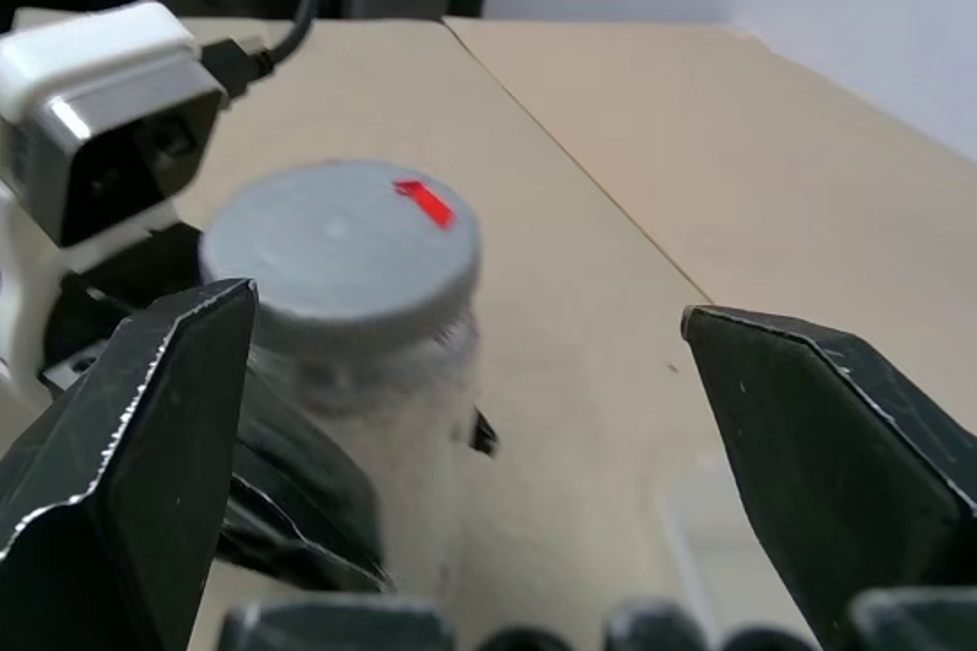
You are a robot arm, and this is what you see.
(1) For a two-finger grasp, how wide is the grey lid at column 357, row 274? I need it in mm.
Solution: 53 millimeters
